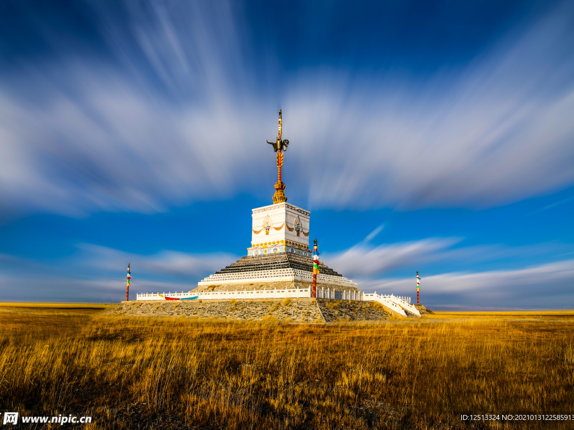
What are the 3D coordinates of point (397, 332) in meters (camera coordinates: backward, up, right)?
(-18.47, -6.47, 6.06)

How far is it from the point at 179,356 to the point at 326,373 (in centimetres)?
435

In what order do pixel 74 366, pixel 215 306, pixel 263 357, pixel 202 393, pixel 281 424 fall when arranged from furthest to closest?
pixel 215 306, pixel 263 357, pixel 74 366, pixel 202 393, pixel 281 424

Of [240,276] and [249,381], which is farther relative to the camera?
[240,276]

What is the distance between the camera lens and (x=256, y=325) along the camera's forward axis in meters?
20.9

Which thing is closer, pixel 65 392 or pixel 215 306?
pixel 65 392

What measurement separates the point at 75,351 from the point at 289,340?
7993mm

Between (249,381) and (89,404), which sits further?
(249,381)

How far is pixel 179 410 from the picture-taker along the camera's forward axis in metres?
6.44

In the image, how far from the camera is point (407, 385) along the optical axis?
8191 millimetres

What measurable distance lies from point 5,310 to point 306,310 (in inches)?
1060

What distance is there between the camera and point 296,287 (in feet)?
128

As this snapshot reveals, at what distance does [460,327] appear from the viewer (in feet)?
69.6

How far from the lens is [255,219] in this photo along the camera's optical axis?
62.4 m

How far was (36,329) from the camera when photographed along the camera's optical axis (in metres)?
12.2

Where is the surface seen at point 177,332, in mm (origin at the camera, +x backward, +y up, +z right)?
(-16043, -5722, -5290)

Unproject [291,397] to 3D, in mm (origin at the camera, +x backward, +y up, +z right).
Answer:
(-7007, -3842, 87)

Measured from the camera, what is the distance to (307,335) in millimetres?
16206

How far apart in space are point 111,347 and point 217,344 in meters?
3.68

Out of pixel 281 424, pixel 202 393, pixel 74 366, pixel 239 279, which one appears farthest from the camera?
pixel 239 279

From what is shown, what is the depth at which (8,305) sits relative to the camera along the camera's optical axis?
4849cm

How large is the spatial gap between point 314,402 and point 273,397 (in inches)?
34.9

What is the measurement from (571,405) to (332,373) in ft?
16.9
